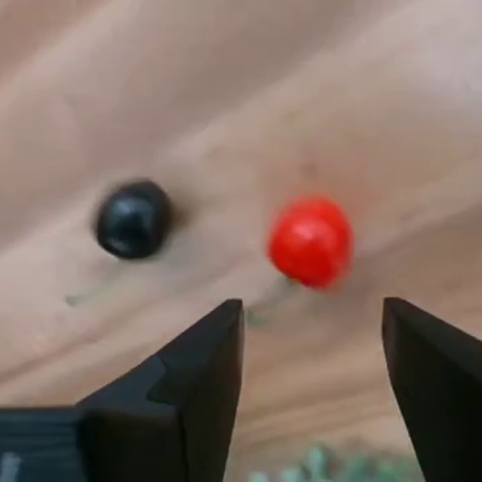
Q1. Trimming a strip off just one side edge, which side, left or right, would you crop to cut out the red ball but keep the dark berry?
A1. right

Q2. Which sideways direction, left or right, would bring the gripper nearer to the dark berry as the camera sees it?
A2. left

